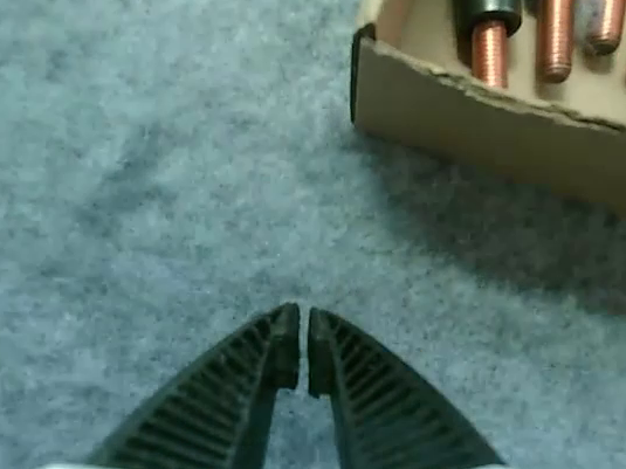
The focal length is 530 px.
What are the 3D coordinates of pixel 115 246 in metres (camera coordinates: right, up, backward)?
(-0.055, -0.003, -0.151)

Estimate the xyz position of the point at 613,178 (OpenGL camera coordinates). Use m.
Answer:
(0.072, 0.014, -0.124)

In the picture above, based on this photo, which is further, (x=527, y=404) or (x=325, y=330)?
(x=527, y=404)

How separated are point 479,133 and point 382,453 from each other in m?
0.08

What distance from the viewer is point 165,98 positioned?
159 mm

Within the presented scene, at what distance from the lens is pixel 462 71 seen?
157mm

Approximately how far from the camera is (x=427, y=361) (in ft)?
0.47

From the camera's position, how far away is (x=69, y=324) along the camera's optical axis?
5.81 inches

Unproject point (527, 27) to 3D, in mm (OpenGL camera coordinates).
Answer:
(66, 64, -158)

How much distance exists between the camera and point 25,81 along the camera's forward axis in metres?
0.16

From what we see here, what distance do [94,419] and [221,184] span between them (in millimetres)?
71

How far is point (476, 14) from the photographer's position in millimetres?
145

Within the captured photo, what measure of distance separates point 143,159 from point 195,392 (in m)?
0.08

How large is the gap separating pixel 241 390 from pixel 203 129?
8.5 cm

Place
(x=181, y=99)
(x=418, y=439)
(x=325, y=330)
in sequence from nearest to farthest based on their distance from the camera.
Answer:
(x=418, y=439) → (x=325, y=330) → (x=181, y=99)

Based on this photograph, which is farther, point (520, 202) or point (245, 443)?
point (520, 202)

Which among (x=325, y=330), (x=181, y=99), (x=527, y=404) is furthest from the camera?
(x=181, y=99)

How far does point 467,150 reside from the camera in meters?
0.14

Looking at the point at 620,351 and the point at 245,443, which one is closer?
the point at 245,443

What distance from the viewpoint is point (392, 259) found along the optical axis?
0.15m

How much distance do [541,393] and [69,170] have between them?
14.5 cm

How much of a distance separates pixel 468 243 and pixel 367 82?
5.6 centimetres

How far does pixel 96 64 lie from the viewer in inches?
6.40
